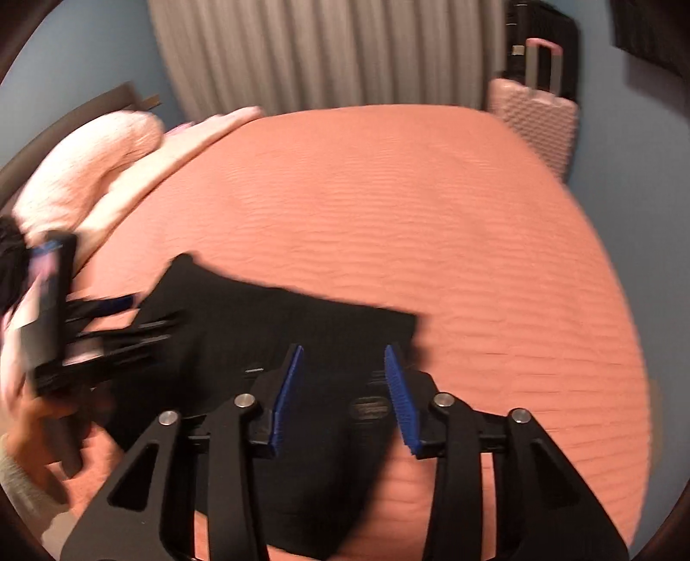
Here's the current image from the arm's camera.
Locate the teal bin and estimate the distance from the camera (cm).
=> Not in this picture.
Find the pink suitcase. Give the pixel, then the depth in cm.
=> (538, 125), 83.3 centimetres
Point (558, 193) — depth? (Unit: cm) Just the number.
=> 42.7
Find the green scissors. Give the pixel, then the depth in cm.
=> Green scissors not visible.
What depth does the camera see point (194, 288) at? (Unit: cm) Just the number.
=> 31.1
